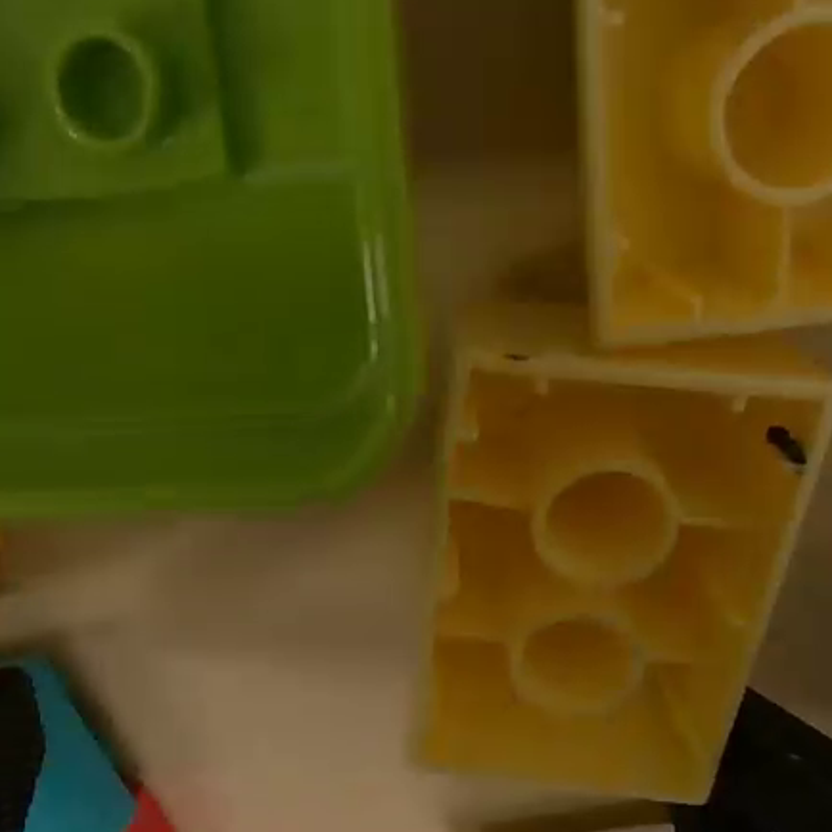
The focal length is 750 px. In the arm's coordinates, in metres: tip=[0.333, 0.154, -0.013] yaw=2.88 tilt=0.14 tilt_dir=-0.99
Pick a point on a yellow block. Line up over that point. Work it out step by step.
Yellow block: pixel (608, 562)
Going straight down, the gripper lands at: (357, 652)
Offset right in the image ≈ 0.026 m
Offset up in the image ≈ 0.031 m
Image right, in the arm's axes = (cos(yaw), sin(yaw)) = (cos(2.88), sin(2.88)) = (-0.966, 0.259)
Image up, in the arm's axes = (-sin(yaw), cos(yaw)) = (-0.259, -0.966)
Move = offset right × image right + offset up × image up = 0.026 × (-0.966, 0.259) + 0.031 × (-0.259, -0.966) = (-0.033, -0.023) m
Goal = tip + move = (0.333, 0.154) + (-0.033, -0.023) = (0.300, 0.131) m
Distance to move = √((-0.033)² + (-0.023)²) = 0.040 m
Lined up already (within 0.02 m)? 0.040 ≥ 0.02, so no
